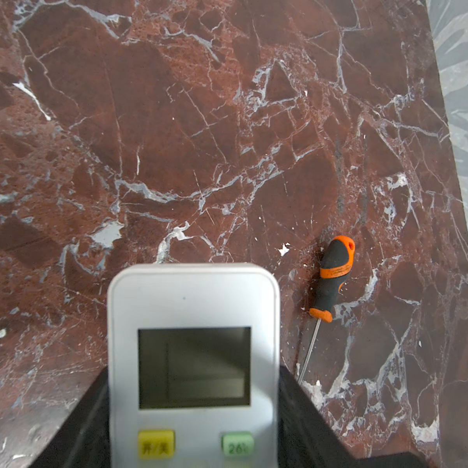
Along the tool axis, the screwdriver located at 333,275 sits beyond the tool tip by 13.8 cm.
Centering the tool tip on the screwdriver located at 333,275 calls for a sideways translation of 12.8 cm to the right.
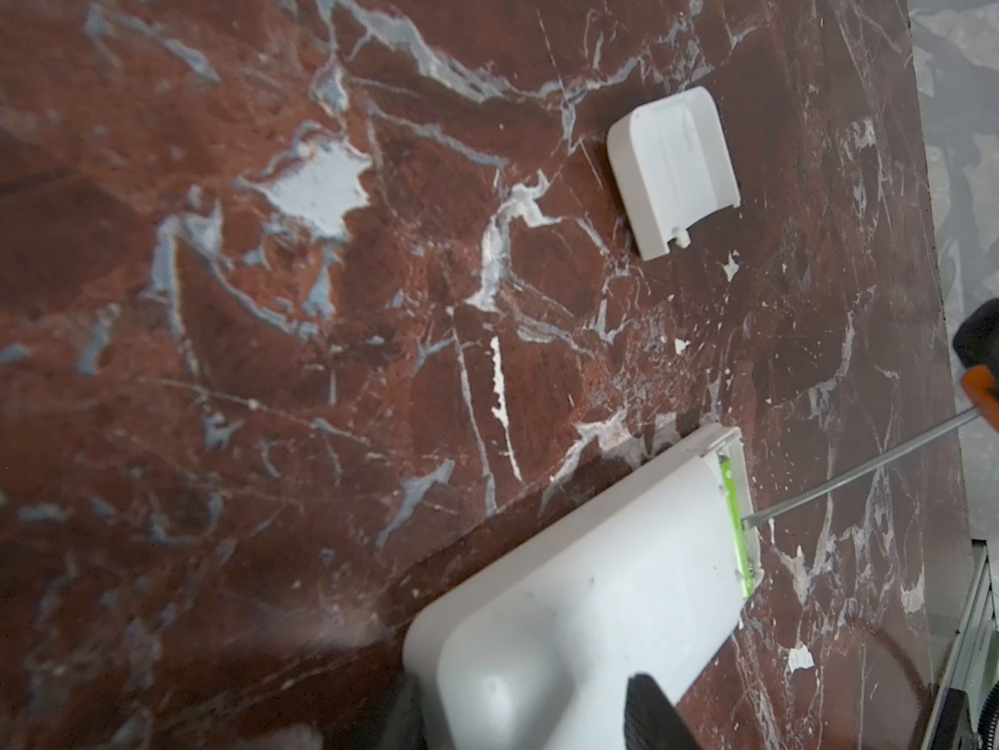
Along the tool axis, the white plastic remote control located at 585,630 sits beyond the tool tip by 1.5 cm.
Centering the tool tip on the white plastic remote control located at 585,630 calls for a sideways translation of 1.4 cm to the right.
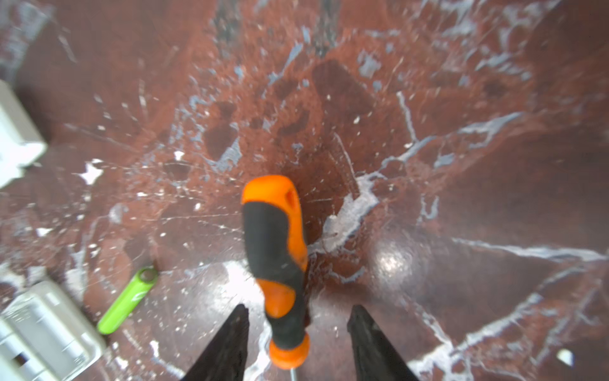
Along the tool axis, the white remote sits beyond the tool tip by 1.4 cm.
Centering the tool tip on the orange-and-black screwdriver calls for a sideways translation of 0.7 cm to the left.
